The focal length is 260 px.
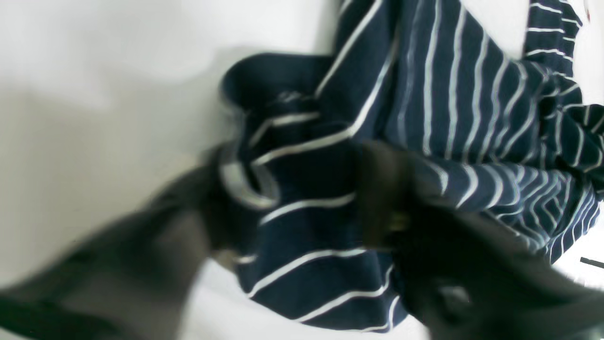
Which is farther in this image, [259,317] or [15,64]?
[259,317]

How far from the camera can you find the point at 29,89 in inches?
2.86

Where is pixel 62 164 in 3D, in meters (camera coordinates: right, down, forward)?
(-0.077, -0.003, 0.080)

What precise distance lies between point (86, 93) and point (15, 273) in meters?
0.060

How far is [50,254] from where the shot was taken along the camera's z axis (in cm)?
8.1

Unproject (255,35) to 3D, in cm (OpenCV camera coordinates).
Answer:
(-2.1, -5.5, 10.3)

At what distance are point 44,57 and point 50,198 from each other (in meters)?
0.042

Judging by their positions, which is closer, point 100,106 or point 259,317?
point 100,106

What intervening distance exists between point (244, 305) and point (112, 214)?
0.067 meters

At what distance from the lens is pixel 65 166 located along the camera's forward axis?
0.080m

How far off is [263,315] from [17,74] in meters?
0.126

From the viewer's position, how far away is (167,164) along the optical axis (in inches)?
3.72

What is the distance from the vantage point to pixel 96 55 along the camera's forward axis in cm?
7.9

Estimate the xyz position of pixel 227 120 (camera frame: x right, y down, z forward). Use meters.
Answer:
(-0.030, -0.020, 0.098)

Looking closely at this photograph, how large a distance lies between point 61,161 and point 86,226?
22mm

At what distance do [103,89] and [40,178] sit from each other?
0.109 feet

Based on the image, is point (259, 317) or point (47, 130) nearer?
point (47, 130)

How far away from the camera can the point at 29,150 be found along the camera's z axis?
0.075 m

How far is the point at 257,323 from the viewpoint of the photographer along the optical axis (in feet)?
0.402

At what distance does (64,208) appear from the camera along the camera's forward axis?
81 mm

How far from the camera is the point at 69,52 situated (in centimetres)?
7.6
